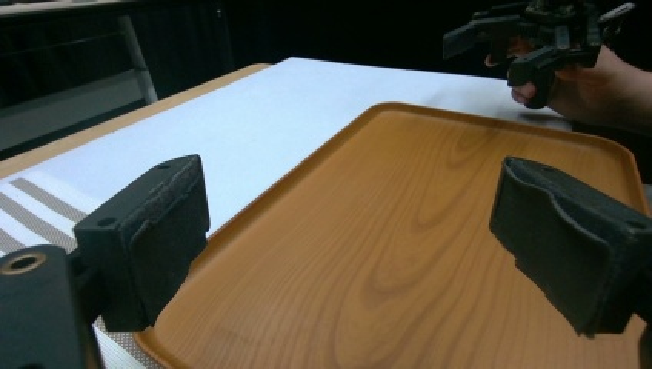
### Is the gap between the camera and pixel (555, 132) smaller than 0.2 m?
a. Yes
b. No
b

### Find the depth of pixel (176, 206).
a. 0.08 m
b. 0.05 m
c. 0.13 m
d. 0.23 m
a

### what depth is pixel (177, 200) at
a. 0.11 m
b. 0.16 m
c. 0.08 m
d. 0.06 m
c

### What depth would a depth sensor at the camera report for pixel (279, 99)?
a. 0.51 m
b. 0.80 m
a

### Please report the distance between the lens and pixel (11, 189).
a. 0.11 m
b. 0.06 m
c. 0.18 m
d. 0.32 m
d

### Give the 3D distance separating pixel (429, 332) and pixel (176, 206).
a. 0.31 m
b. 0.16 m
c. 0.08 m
b

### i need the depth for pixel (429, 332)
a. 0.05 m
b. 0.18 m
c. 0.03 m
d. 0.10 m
b

